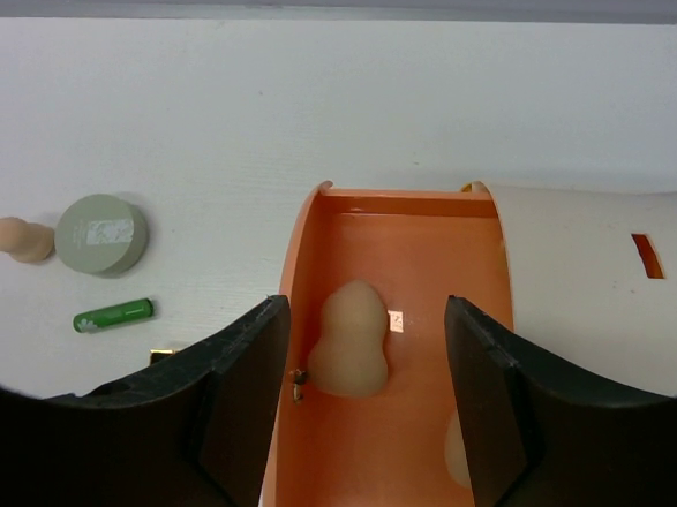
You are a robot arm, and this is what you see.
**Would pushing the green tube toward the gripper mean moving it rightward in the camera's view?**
yes

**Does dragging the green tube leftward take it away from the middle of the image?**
yes

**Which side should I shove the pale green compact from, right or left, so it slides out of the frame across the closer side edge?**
right

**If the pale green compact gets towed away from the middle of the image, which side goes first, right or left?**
left

